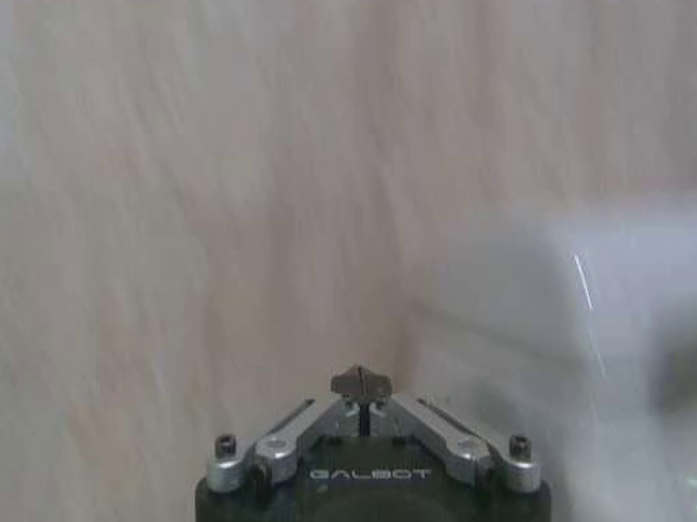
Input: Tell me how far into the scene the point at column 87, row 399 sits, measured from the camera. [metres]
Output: 0.229
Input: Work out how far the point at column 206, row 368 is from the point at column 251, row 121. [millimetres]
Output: 115
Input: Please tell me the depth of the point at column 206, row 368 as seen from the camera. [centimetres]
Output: 25.5
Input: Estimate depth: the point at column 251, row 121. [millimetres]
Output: 269
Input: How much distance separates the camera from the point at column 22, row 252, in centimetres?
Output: 21.9
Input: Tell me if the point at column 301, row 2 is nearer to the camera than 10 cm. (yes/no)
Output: No
